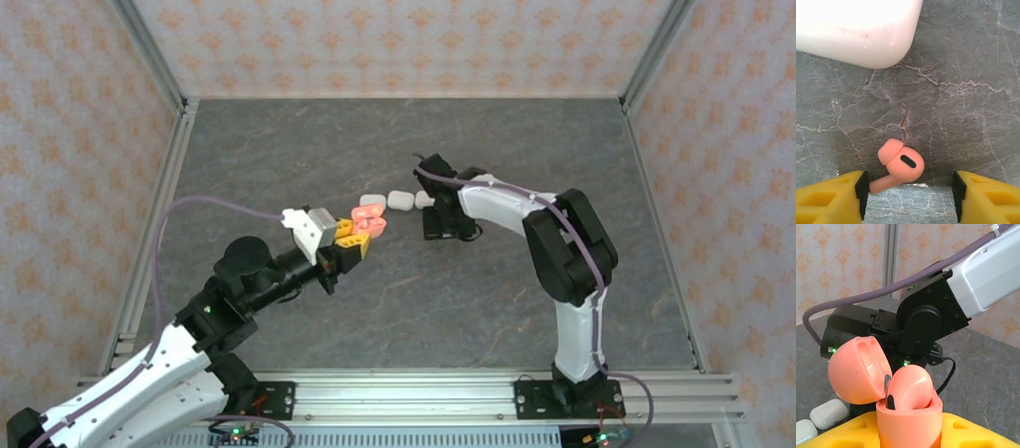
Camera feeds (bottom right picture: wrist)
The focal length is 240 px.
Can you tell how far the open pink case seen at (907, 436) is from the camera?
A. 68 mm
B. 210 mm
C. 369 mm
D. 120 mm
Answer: A
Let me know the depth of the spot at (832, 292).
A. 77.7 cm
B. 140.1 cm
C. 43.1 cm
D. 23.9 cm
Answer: A
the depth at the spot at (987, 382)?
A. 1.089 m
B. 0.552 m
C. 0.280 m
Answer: B
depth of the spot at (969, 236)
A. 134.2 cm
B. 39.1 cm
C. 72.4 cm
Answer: C
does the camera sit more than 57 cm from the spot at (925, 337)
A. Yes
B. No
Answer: B
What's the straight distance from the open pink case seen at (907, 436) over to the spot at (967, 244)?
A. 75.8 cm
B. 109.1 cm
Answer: A
